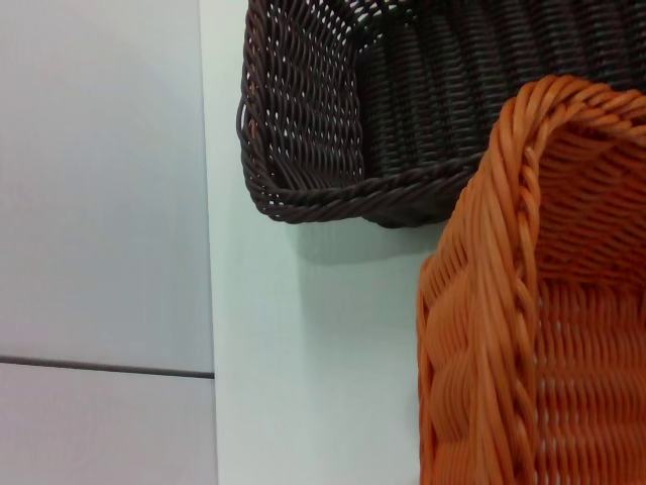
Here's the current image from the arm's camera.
brown basket (x, y)	(334, 112)
the surface at (314, 398) depth	0.405m
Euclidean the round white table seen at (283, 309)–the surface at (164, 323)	no round white table in view
